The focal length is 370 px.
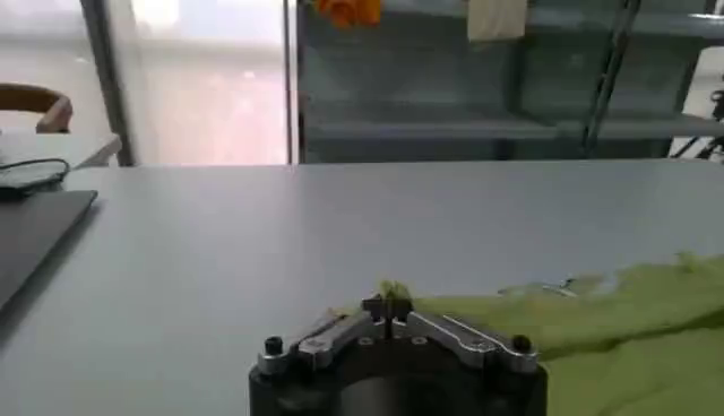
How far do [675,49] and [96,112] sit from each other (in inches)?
101.90

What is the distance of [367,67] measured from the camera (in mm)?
1438

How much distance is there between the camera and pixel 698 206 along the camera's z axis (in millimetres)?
537

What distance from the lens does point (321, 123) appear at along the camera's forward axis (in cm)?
114.7

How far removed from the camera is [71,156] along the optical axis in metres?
0.57

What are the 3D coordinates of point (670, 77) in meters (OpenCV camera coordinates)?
(1.479, -0.652, 1.784)

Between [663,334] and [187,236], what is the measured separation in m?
0.42

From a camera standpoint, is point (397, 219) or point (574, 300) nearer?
point (574, 300)

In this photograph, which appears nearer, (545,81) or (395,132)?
(395,132)

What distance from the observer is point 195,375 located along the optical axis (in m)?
0.23

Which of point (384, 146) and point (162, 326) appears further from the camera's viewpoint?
point (384, 146)

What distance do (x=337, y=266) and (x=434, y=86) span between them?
4.444 ft

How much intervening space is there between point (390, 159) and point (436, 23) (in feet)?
1.81

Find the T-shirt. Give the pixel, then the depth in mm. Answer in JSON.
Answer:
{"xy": [634, 327], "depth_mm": 279}

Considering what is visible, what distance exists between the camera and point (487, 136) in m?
1.26

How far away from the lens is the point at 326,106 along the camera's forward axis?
4.460 ft

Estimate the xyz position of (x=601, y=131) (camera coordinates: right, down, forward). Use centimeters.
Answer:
(88.9, -30.3, 138.3)

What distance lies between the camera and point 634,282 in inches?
13.38
